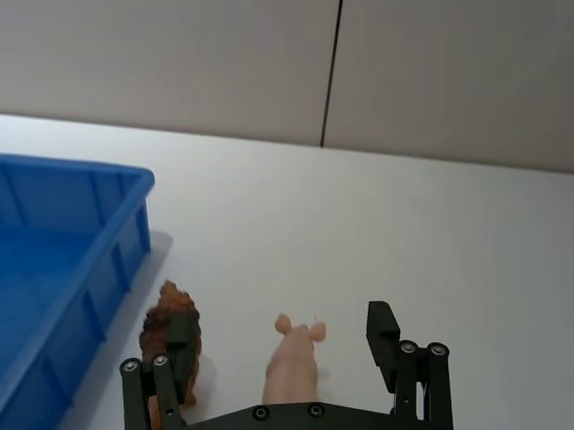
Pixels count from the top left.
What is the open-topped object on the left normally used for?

Holding or storing things

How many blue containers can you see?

Just one

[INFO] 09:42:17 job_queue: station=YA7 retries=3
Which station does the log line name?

The log line names station YA7.

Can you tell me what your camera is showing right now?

My black gripper is over a white surface with a small pinkish animal-like figure and a brown textured figure near its fingers, and a blue bin stands on the left.

Which is closer to the camera if you compare the box at (62, 166) and the spot at pixel (439, 196)?

the box at (62, 166)

